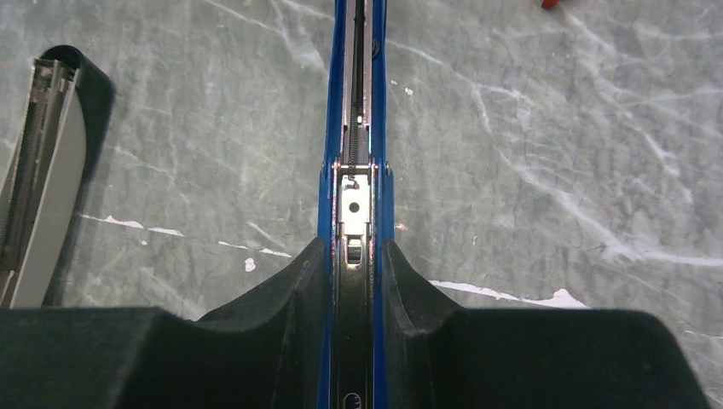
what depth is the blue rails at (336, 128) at About 6.2in
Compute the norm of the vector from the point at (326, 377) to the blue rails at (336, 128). About 3.8in
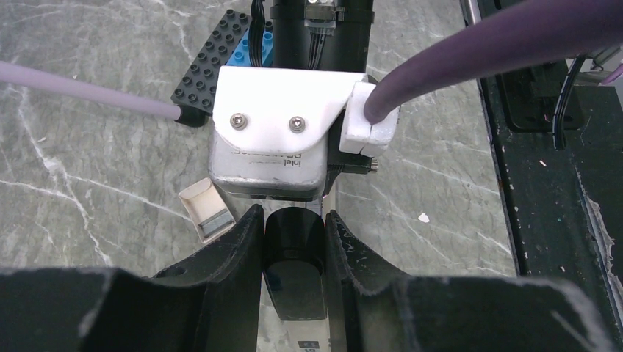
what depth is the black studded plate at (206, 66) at About 13.1in
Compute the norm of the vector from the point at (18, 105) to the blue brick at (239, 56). About 9.7in
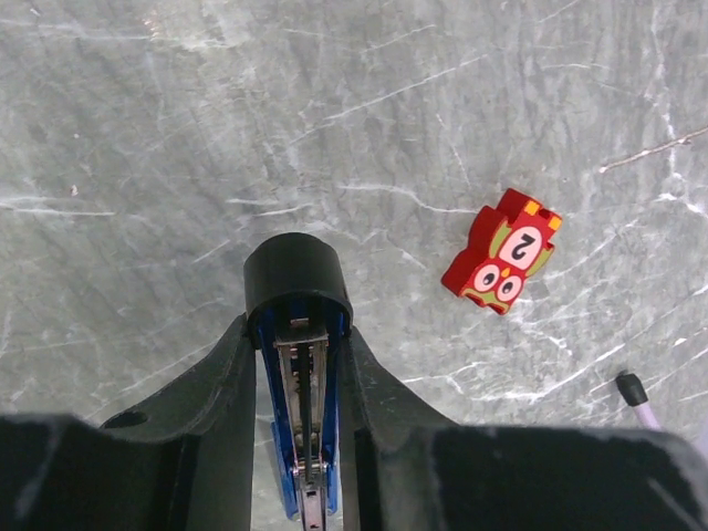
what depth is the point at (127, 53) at About 6.8in
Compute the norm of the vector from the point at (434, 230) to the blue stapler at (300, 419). About 6.3in
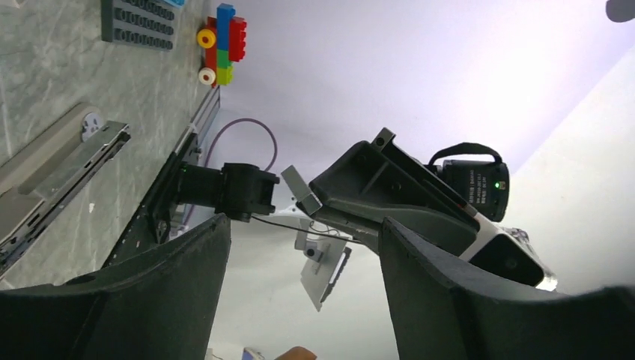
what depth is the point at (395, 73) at About 27.7in
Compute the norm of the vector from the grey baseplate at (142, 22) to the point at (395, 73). About 20.8in
